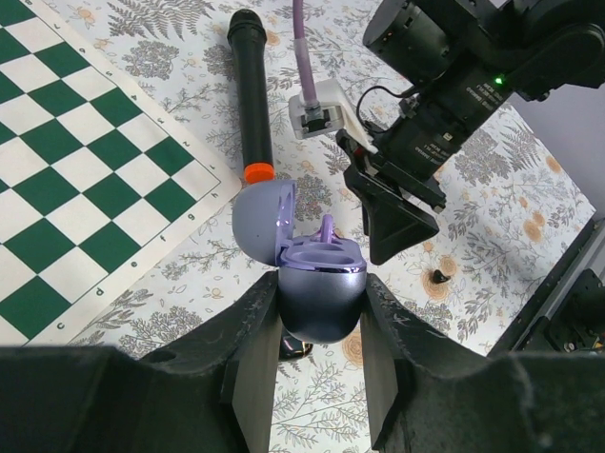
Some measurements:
How much is the distance from pixel (x=80, y=247) to pixel (x=50, y=337), in millimetres?
77

Estimate the camera's range to pixel (x=89, y=44). Give it in millimetres.
461

Which is the far one, pixel (x=39, y=106) or pixel (x=526, y=175)?
pixel (x=526, y=175)

what is distance of pixel (x=80, y=247) to the camera
Give it in millimetres.
363

does pixel (x=50, y=337) sit closer to the lens than pixel (x=12, y=43) does
Return a boolean.
True

